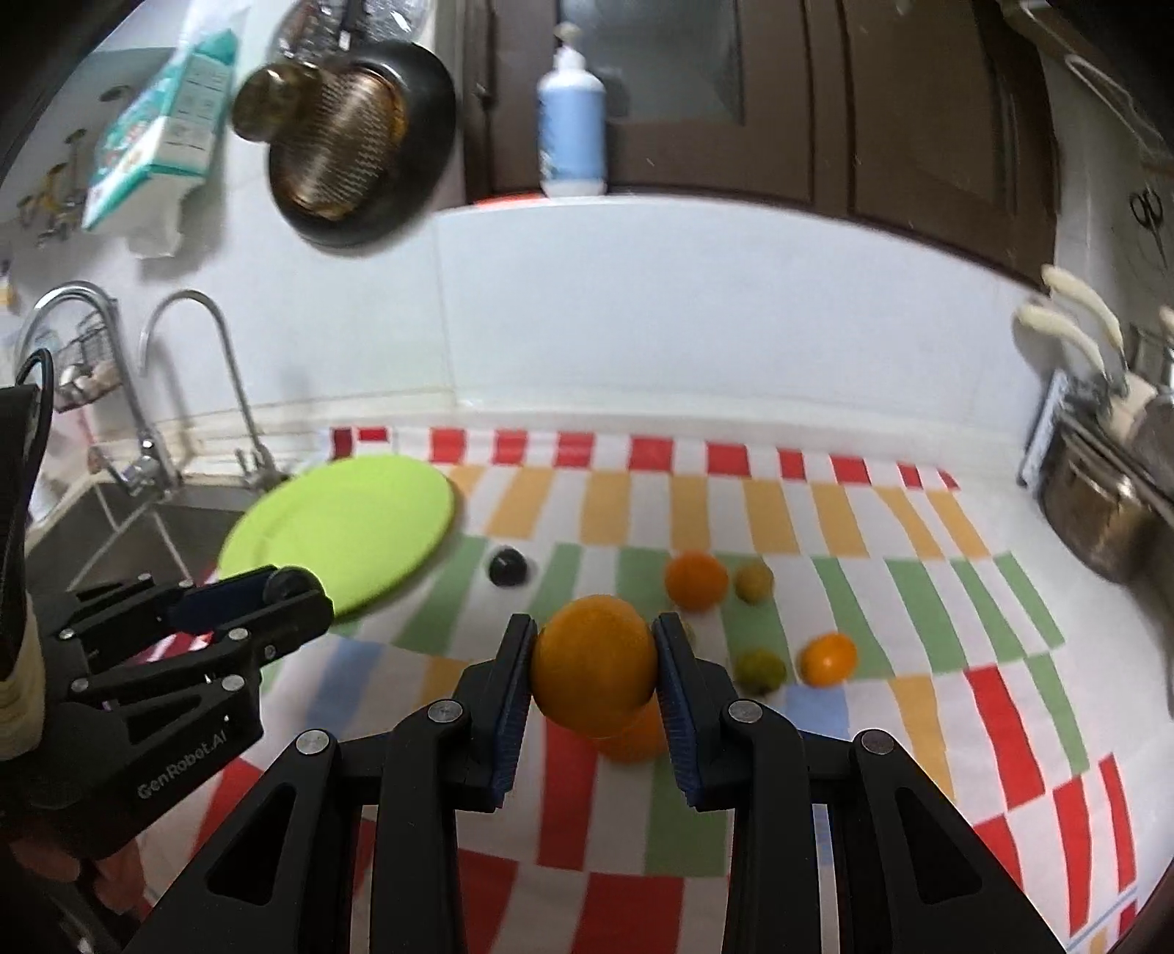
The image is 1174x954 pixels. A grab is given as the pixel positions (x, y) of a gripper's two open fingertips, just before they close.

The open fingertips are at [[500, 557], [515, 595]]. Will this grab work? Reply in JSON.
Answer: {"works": true}

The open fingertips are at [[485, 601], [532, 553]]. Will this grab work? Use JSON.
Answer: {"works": true}

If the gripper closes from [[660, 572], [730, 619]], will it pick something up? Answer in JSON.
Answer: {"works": true}

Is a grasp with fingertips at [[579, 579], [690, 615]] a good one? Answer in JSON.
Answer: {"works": false, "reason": "finger_hits_object"}

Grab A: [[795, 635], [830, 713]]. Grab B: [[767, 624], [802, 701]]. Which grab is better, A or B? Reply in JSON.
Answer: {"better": "A", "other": "slips"}

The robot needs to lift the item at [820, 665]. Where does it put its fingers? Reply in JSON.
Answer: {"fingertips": [[809, 641], [825, 701]]}

